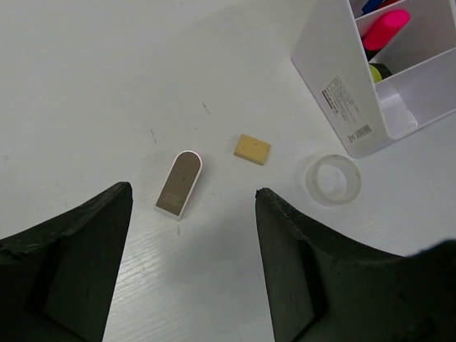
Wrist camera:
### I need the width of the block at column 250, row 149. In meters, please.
0.032 m

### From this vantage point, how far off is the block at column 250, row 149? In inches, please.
12.9 in

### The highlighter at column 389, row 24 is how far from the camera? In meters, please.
0.266 m

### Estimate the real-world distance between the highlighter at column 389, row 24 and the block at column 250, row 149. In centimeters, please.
16.1 cm

